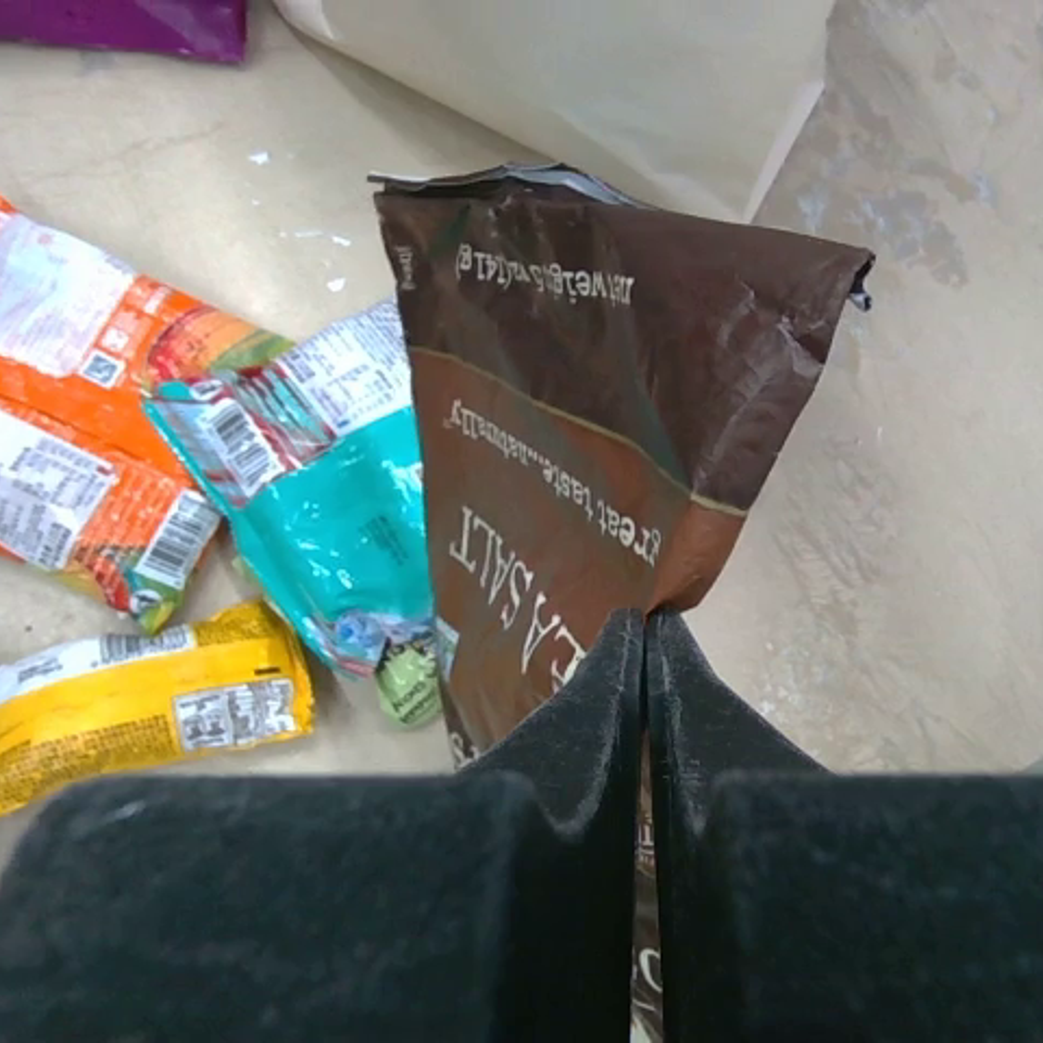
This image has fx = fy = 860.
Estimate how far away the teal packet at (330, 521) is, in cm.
33.4
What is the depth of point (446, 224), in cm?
21.4
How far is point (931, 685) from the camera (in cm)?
39.5
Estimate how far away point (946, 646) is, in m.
0.400
